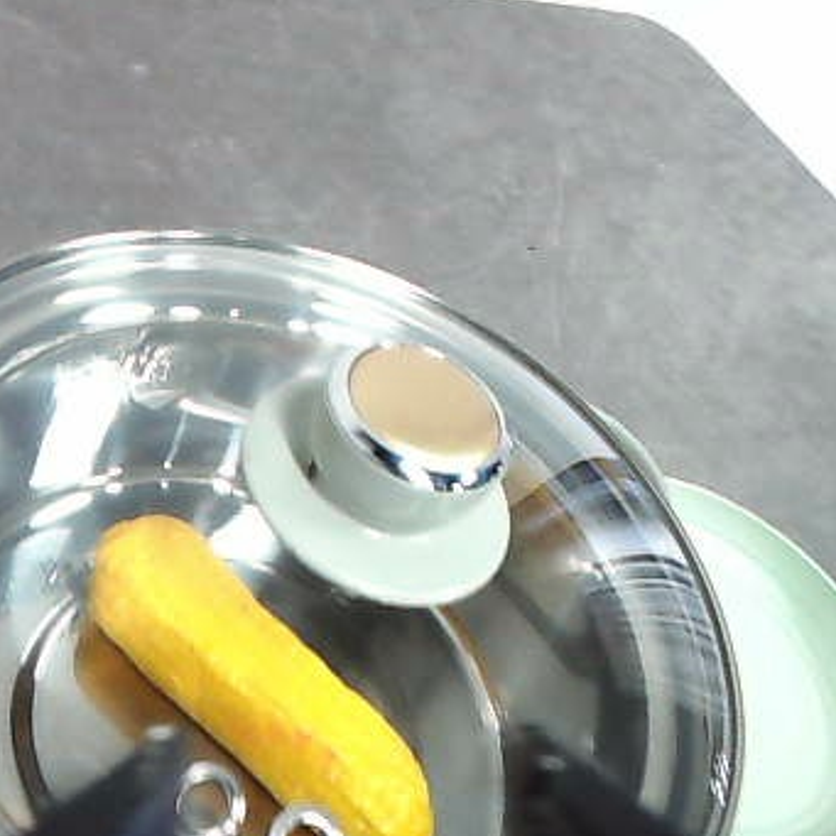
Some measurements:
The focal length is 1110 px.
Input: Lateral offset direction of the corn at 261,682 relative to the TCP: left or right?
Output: Left
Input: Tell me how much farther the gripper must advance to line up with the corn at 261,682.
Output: 0.176 m
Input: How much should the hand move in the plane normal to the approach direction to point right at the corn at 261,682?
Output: 0.026 m left, 0.081 m down
